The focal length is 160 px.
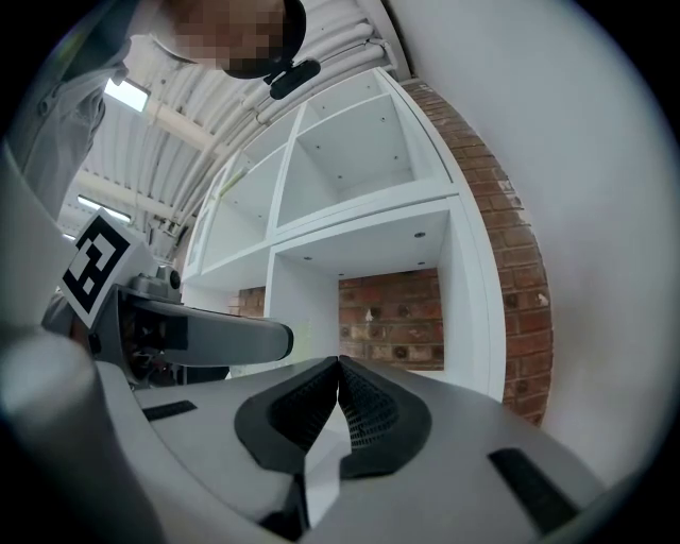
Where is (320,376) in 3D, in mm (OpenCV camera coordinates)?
(-12, 59, 80)

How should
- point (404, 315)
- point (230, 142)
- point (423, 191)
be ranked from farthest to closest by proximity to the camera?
point (230, 142) > point (404, 315) > point (423, 191)

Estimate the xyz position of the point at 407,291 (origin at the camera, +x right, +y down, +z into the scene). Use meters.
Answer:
(0.183, 0.055, 0.421)

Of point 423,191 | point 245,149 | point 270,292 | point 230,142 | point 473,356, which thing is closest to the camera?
point 473,356

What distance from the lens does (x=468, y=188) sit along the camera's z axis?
0.132 m

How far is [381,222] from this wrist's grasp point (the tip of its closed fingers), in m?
0.138

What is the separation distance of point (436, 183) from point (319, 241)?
0.532ft

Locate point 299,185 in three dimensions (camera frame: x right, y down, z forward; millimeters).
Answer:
(-95, -197, 335)

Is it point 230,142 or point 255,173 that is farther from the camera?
point 230,142

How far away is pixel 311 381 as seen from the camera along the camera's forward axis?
0.236 ft

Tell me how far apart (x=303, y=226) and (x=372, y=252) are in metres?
0.114

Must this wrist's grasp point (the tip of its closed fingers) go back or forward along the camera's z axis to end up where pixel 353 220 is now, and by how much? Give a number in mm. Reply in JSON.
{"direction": "forward", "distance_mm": 86}

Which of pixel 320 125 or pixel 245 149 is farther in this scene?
pixel 245 149

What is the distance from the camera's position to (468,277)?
120 mm

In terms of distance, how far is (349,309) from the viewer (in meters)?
0.493

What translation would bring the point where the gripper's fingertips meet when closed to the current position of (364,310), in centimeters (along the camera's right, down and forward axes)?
(7.9, 6.3, 36.1)

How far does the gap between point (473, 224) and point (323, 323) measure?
0.323 metres

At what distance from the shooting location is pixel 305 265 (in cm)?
31.0

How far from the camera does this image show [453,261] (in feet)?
0.548

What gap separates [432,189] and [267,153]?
811 mm

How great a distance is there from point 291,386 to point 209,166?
199.6cm

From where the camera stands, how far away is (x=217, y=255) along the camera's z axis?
19.61 inches

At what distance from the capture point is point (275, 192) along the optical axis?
11.77 inches

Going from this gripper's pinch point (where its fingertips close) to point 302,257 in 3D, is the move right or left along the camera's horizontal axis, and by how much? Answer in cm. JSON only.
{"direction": "left", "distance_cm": 5.9}

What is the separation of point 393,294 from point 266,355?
0.401 m

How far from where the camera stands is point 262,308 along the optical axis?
0.685 m

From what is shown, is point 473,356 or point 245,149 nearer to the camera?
point 473,356
